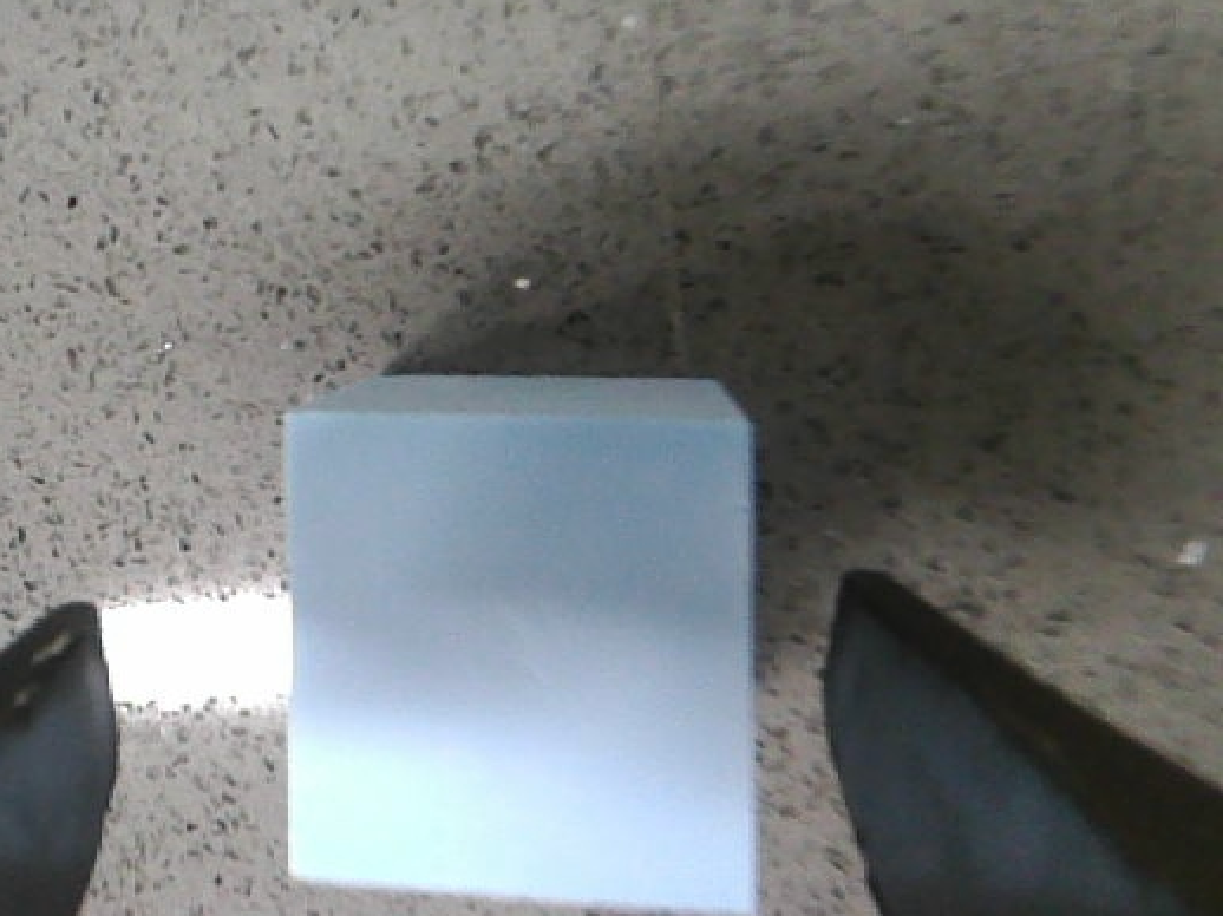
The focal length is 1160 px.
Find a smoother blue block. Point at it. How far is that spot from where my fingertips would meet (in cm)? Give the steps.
Where the fingertips would meet: pixel (490, 679), depth ≈ 11.7 cm
Smoother blue block: pixel (522, 551), depth ≈ 14.9 cm
Ahead = object depth - fingertip depth = 14.9 - 11.7 = 3.2 cm
Right of the fingertips ≈ 0.5 cm
Down from the fingertips ≈ -0.7 cm
Total distance = √(ahead² + right² + down²) = √(3.2² + 0.5² + (-0.7)²) = 3.3 cm
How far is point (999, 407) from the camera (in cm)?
19.6
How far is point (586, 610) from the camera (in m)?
0.148
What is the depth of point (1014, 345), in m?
0.195
